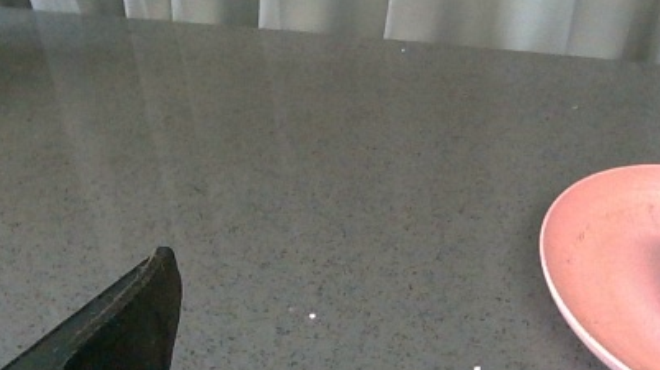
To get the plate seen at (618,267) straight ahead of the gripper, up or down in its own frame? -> down
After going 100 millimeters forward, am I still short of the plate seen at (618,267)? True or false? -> true
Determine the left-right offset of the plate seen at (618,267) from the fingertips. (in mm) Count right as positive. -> 154
